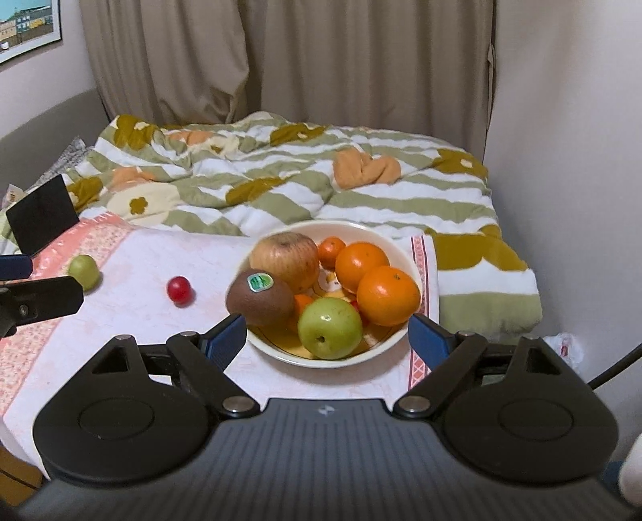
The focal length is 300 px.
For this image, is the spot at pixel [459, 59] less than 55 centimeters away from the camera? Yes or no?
No
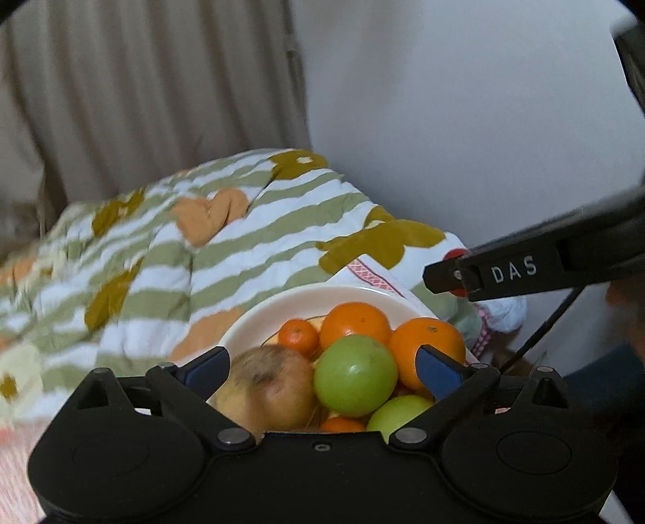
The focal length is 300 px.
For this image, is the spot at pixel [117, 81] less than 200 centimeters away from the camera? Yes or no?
Yes
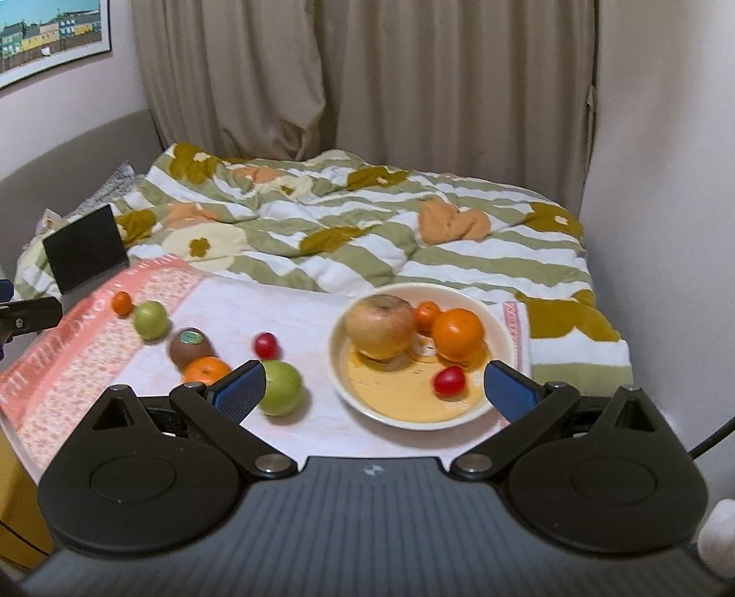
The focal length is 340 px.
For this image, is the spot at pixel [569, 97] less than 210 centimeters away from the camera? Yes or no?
Yes
